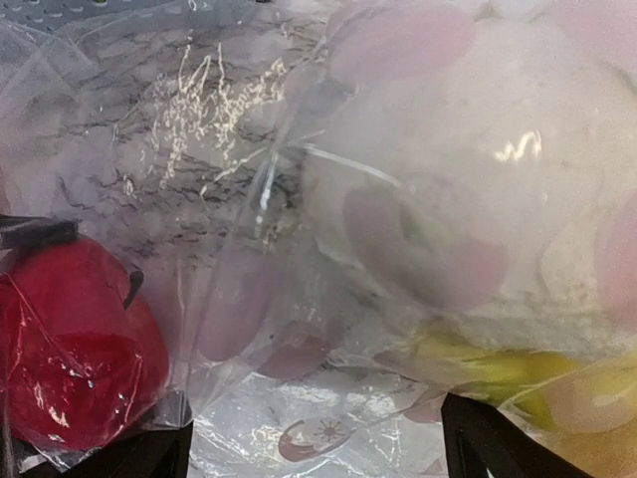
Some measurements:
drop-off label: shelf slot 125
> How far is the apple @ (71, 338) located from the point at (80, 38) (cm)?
17.0 centimetres
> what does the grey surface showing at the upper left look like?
it's pale grey with darker, marble-like veins running through it.
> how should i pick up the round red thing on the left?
grip it gently around its sides so you don't bruise it or tear the plastic.
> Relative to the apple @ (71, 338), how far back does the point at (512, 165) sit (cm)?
3.3 centimetres
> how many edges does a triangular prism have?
a triangular prism has nine edges.
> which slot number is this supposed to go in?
slot 125
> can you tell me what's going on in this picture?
it's a close-up of a gripper near clear plastic bags, with a round red item on the left, a big pale bundle on the right and something yellow below it.
